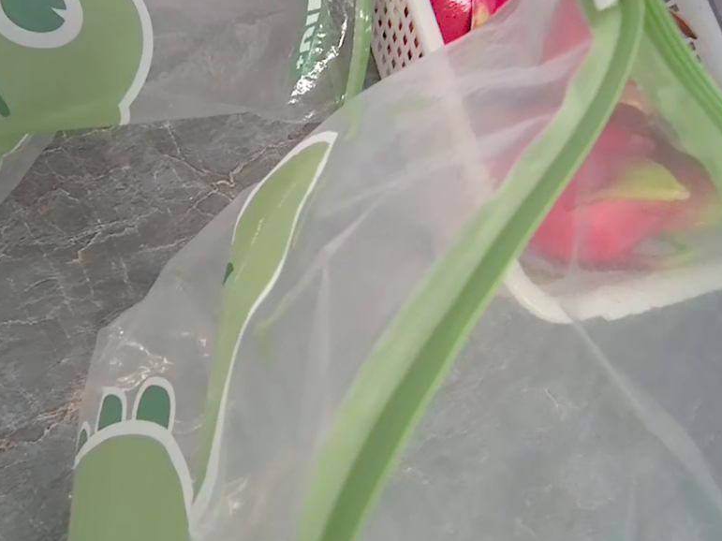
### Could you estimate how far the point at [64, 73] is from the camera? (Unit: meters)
0.276

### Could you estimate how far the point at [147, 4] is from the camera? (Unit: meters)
0.309

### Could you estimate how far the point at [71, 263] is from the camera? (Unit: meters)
0.342

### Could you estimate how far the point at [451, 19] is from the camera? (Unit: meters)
0.406

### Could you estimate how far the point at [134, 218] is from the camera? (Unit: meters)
0.365

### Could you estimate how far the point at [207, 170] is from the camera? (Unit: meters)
0.395

